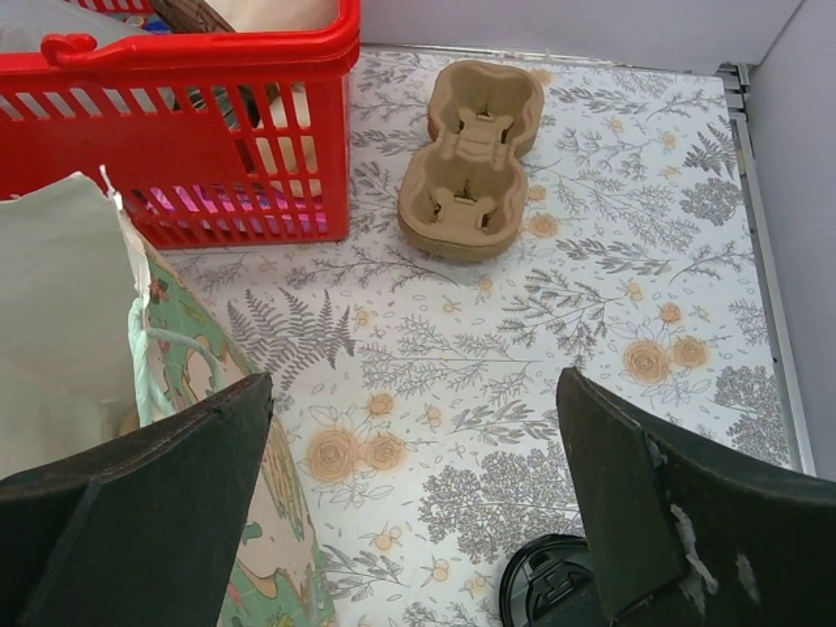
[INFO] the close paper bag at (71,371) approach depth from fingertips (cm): 8.8
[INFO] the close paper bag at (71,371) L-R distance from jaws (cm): left: 20.5
